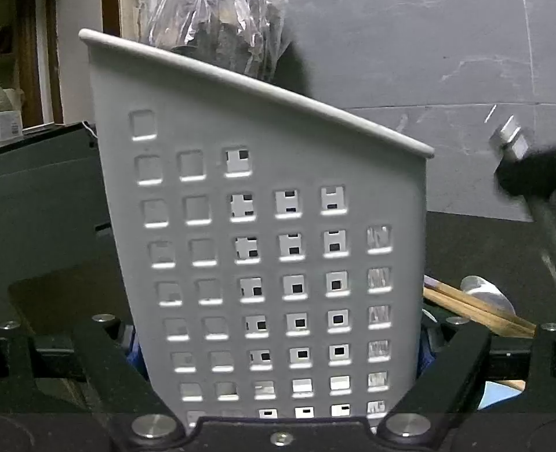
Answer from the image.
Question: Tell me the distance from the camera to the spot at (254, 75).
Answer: ~54.6 cm.

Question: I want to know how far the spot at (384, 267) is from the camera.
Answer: ~9.8 cm.

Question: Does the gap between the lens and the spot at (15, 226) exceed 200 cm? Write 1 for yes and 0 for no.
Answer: 0

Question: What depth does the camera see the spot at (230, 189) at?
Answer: ~9.5 cm.

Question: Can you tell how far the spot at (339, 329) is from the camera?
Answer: ~10.3 cm.

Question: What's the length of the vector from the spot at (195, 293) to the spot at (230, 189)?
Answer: ~2.6 cm.

